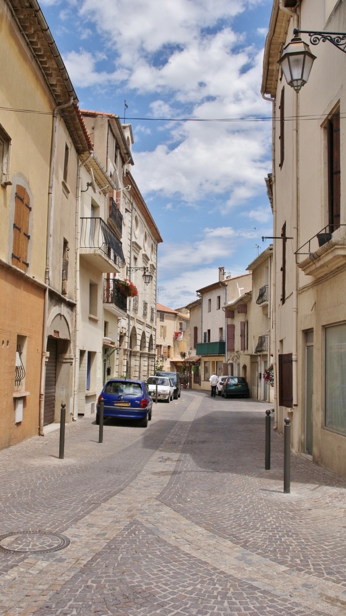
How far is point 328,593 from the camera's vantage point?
4.21 m

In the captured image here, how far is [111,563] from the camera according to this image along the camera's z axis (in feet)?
15.6

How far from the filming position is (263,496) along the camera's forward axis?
7344 millimetres

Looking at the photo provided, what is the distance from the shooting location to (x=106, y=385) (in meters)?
16.2

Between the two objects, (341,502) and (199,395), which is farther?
(199,395)

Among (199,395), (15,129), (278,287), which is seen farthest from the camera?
(199,395)

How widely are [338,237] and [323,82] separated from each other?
3.53 meters

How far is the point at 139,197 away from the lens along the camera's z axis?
3209cm

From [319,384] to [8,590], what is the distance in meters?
6.86

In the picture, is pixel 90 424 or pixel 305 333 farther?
pixel 90 424

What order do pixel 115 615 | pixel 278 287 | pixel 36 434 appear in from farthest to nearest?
pixel 278 287
pixel 36 434
pixel 115 615

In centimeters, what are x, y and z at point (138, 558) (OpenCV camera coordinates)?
(-30, 222, 489)

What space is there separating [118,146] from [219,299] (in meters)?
28.6

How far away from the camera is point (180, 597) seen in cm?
407

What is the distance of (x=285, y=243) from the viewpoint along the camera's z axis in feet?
46.6

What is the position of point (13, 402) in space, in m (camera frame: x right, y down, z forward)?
(-3.27, 1.95, 11.31)

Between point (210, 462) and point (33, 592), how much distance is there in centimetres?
641

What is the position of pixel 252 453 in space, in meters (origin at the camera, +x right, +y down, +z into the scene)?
(1.63, 3.00, 11.34)

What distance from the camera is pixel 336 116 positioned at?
954 centimetres

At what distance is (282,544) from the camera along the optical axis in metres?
5.37

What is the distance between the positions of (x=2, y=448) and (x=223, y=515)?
18.7 feet

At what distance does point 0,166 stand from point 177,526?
25.0 ft

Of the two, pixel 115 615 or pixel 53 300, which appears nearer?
pixel 115 615
